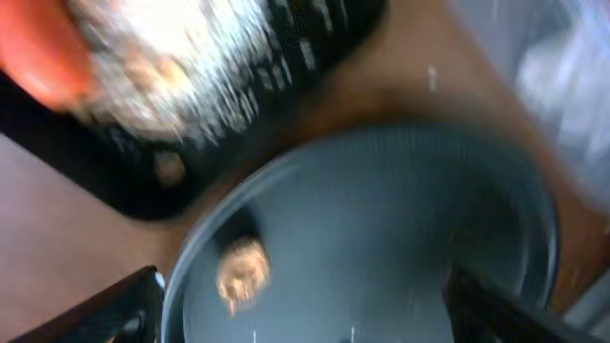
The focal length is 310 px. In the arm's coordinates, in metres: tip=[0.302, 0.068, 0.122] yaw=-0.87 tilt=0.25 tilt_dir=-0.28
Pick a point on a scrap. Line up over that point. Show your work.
Scrap: at (241, 272)
Spot straight below the gripper: (265, 163)
Offset right in the picture ≈ -0.020 m
Offset up in the picture ≈ -0.085 m
Picture right, in the arm's axes = (cos(yaw), sin(yaw)) = (cos(-0.87), sin(-0.87)) = (0.645, -0.764)
Picture up, in the arm's axes = (-sin(yaw), cos(yaw)) = (0.764, 0.645)
Move = offset right * picture right + offset up * picture up = -0.020 * (0.645, -0.764) + (-0.085) * (0.764, 0.645) = (-0.078, -0.040) m
Goal = tip + move = (0.302, 0.068) + (-0.078, -0.040) = (0.224, 0.028) m
Length of the move = sqrt((-0.078)^2 + (-0.040)^2) = 0.088 m
Lined up before the move (within 0.02 m)? 0.088 >= 0.02, so no
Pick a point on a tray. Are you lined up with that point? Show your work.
Tray: at (382, 219)
Spot straight below the gripper: (265, 163)
Offset right in the picture ≈ 0.095 m
Offset up in the picture ≈ -0.054 m
Picture right, in the arm's axes = (cos(yaw), sin(yaw)) = (cos(-0.87), sin(-0.87)) = (0.645, -0.764)
Picture up, in the arm's axes = (-sin(yaw), cos(yaw)) = (0.764, 0.645)
Move = offset right * picture right + offset up * picture up = 0.095 * (0.645, -0.764) + (-0.054) * (0.764, 0.645) = (0.020, -0.107) m
Goal = tip + move = (0.302, 0.068) + (0.020, -0.107) = (0.322, -0.039) m
Length of the move = sqrt(0.020^2 + (-0.107)^2) = 0.109 m
Lined up (within 0.02 m)? 0.109 >= 0.02, so no
